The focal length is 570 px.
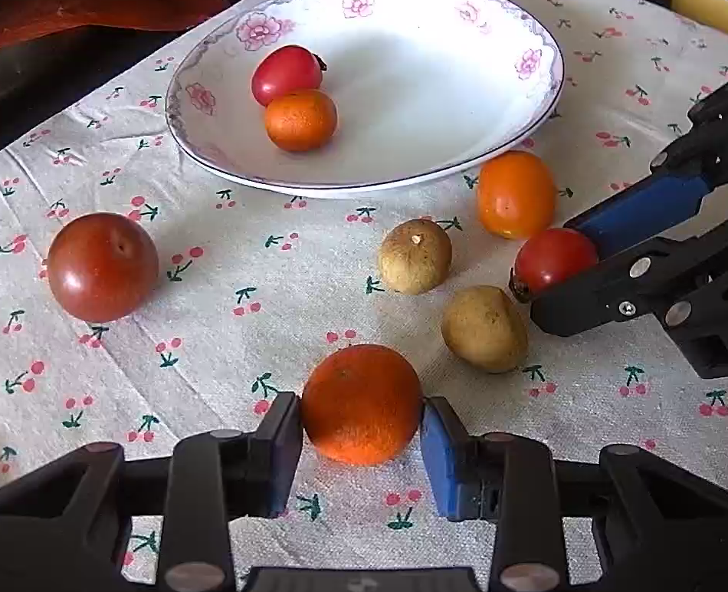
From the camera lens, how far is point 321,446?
14.5cm

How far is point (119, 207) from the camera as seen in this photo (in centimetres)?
23.9

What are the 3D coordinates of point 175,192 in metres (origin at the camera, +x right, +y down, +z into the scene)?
(-0.085, -0.046, 0.245)

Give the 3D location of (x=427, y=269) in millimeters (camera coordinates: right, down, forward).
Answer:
(21, -9, 187)

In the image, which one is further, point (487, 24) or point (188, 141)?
point (487, 24)

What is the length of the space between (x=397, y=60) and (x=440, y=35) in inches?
1.15

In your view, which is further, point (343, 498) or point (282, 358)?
point (282, 358)

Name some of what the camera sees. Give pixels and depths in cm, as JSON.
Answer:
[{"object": "large dark red tomato", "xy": [101, 267], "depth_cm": 17.9}, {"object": "white flowered plate", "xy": [472, 50], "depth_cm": 27.3}, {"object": "small red tomato", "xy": [286, 73], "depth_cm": 24.8}, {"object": "mandarin", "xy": [300, 120], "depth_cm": 22.7}]

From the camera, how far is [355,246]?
8.47 inches

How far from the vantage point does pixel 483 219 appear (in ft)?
0.67

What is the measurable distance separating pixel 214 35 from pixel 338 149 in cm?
10.2

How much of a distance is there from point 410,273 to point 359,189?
3.2 cm

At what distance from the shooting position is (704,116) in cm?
16.0

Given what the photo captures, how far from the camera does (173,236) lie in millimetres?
229

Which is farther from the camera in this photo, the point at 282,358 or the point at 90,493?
the point at 282,358

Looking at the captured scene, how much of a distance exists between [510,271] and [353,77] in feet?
0.46

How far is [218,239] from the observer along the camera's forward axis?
22.6 cm

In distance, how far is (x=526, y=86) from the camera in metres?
0.24
